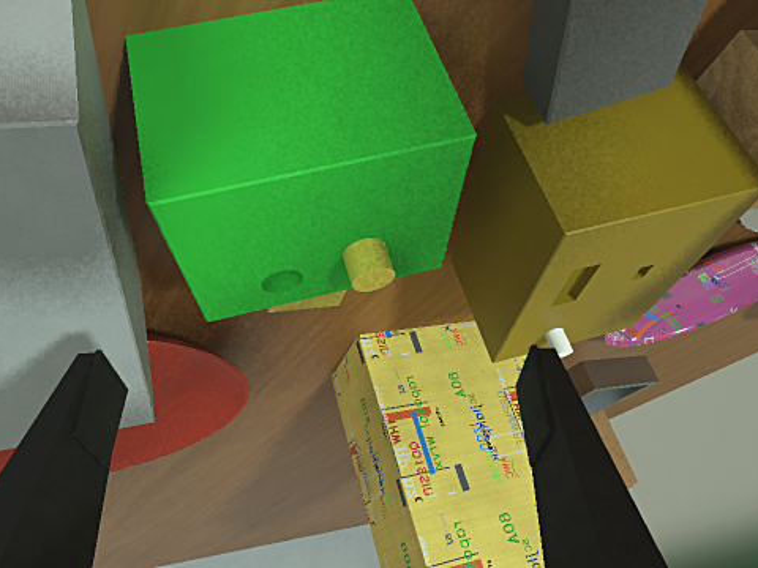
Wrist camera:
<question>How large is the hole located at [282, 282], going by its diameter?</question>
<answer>about 1cm</answer>
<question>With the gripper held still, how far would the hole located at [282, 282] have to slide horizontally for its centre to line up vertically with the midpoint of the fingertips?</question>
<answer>about 2cm</answer>
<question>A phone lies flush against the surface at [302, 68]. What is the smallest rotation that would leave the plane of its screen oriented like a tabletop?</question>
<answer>about 90°</answer>
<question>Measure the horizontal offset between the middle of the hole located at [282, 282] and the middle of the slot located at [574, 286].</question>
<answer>about 10cm</answer>
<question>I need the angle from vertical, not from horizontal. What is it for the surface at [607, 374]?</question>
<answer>about 0°</answer>
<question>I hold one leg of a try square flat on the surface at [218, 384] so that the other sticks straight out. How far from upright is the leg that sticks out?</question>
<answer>about 33°</answer>
